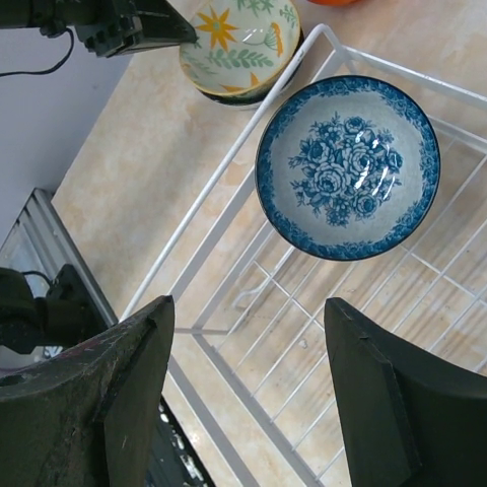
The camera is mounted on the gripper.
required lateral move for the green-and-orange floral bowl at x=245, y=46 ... left
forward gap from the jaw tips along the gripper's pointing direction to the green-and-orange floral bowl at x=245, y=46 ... 34.9 centimetres
